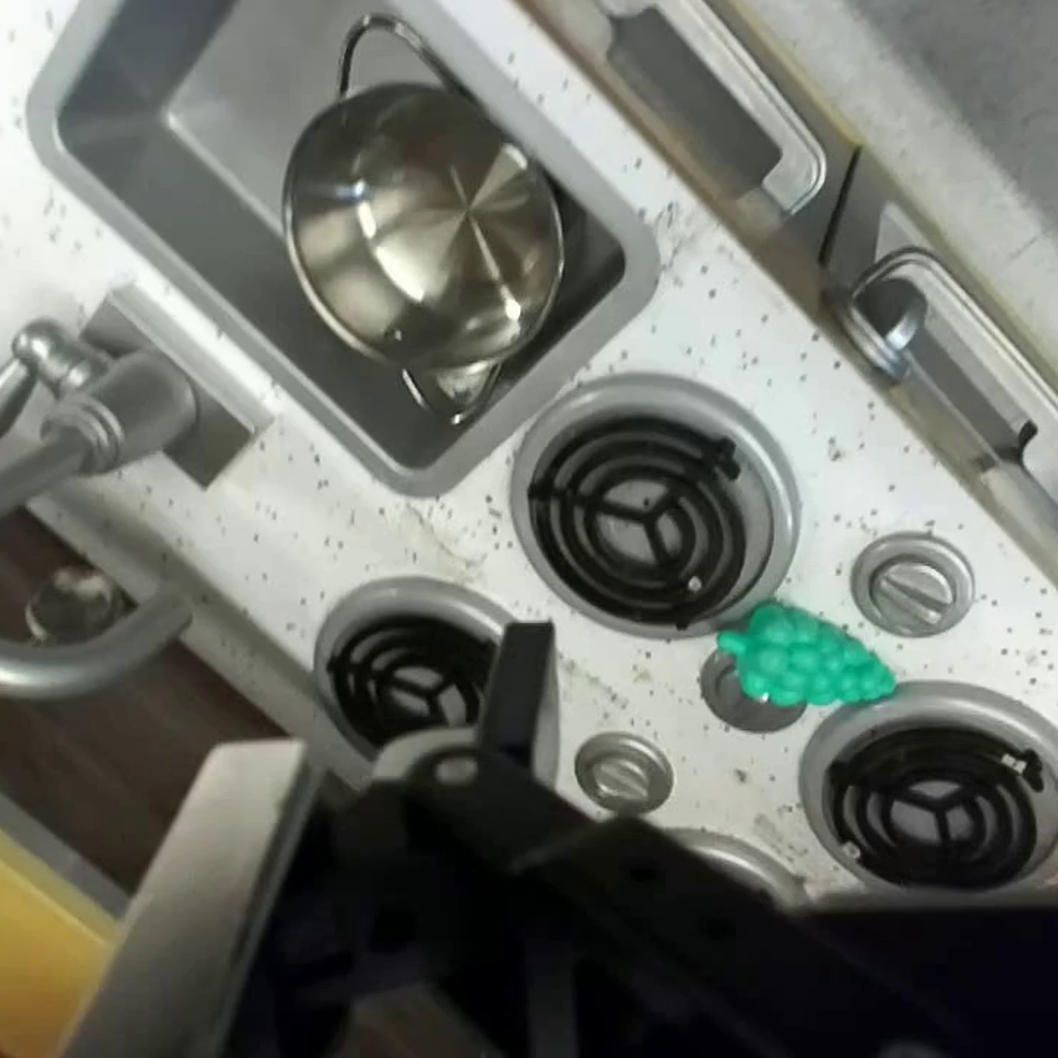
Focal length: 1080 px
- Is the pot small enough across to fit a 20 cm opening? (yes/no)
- yes
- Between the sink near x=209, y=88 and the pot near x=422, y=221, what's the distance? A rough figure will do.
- approx. 14 cm
